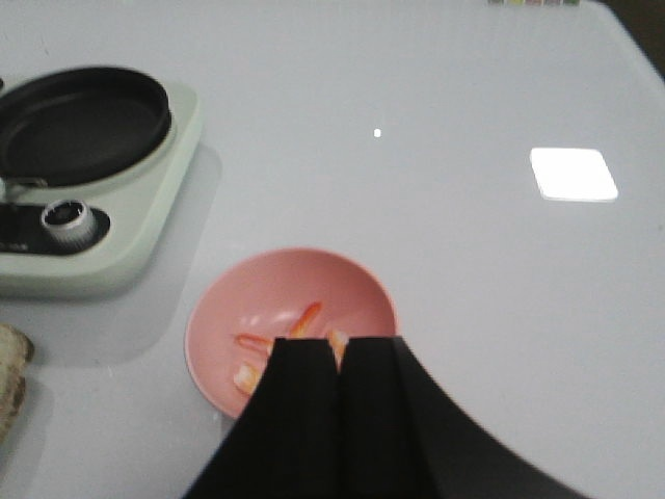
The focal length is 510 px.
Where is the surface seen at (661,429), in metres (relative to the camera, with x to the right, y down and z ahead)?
(0.223, 0.129, 0.345)

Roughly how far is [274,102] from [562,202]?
331mm

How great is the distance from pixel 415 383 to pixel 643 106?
0.63m

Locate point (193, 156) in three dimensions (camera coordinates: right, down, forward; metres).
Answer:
(-0.141, -0.085, 0.535)

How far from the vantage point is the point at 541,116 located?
57.8 centimetres

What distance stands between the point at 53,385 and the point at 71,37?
0.53 m

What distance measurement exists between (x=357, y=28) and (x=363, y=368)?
0.69 meters

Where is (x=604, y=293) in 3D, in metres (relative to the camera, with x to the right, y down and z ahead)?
(0.223, 0.046, 0.419)

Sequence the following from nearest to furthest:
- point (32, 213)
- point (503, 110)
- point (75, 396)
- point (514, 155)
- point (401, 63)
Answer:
1. point (75, 396)
2. point (32, 213)
3. point (514, 155)
4. point (503, 110)
5. point (401, 63)

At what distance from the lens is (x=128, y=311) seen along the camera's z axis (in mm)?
410

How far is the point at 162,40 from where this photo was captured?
2.289ft

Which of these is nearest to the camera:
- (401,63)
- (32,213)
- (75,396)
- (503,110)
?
(75,396)

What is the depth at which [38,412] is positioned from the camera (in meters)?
0.36

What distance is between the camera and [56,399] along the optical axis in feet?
1.19

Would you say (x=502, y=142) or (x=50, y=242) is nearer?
(x=50, y=242)

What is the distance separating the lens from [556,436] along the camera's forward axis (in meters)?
0.34

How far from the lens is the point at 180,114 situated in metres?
0.48

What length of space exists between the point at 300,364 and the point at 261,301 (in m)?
0.28

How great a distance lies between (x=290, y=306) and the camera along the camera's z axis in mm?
391

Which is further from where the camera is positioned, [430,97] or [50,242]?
[430,97]

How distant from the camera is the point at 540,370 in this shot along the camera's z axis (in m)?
0.37

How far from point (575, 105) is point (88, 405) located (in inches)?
22.58

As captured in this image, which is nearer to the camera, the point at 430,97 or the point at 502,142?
the point at 502,142
